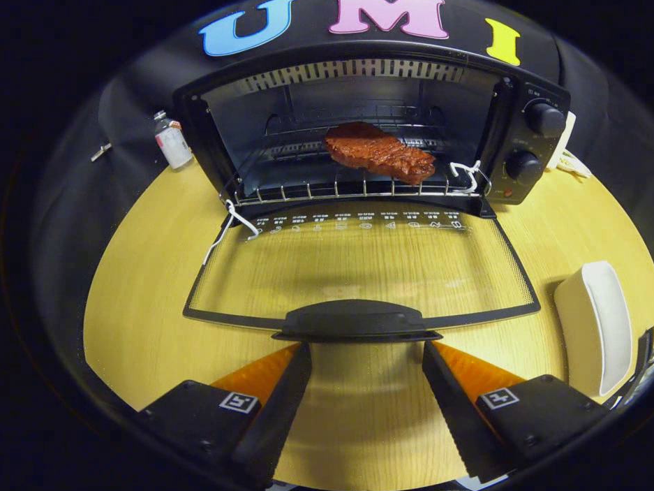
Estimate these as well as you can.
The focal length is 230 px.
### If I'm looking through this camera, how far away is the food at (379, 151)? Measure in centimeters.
15.7 cm

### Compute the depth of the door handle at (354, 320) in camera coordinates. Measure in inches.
5.2 in

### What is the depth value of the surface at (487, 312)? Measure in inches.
5.3 in

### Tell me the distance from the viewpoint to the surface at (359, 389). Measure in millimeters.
129 mm

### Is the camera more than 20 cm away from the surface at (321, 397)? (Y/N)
N

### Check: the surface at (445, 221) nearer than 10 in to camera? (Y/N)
Y

